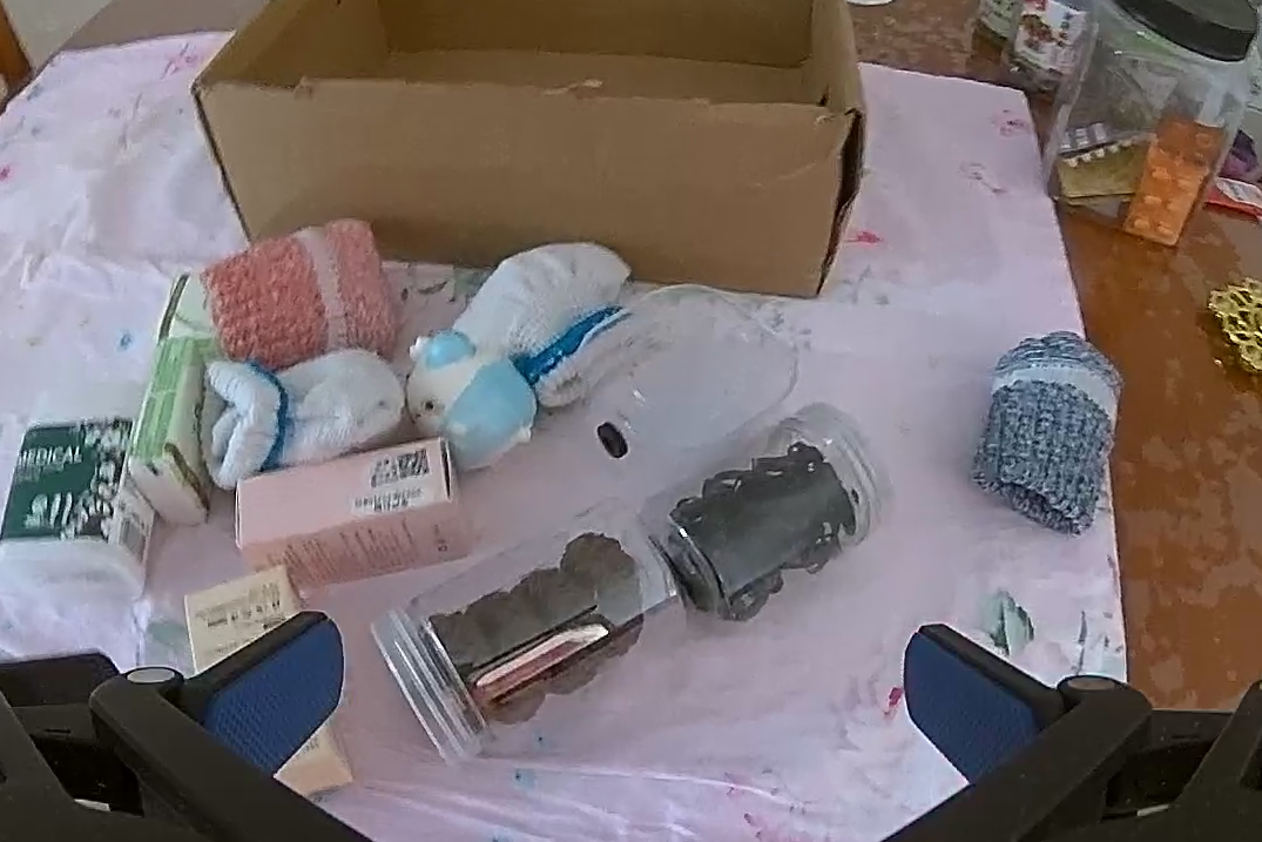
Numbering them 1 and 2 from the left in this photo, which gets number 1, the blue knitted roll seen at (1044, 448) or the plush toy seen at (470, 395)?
the plush toy
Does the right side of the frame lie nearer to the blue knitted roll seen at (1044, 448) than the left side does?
yes
